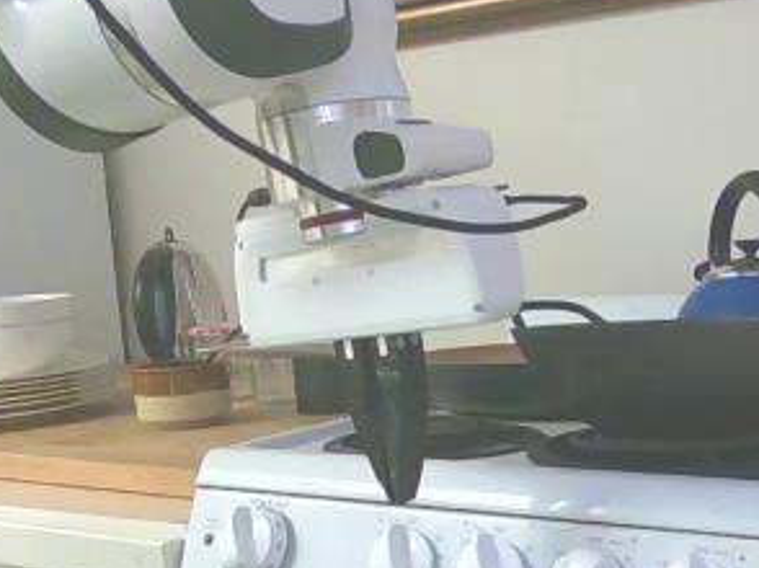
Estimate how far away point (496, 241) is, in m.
0.526
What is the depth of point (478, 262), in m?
0.513
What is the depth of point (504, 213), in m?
0.537
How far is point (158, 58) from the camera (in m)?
0.462
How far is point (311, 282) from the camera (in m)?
0.589
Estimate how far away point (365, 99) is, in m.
0.538
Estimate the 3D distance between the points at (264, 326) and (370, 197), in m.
0.133
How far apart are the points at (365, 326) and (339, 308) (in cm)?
2.1
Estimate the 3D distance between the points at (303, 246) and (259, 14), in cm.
16.1
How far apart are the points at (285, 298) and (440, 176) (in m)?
0.140
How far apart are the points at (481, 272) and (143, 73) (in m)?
0.183
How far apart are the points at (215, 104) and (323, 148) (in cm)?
5.9
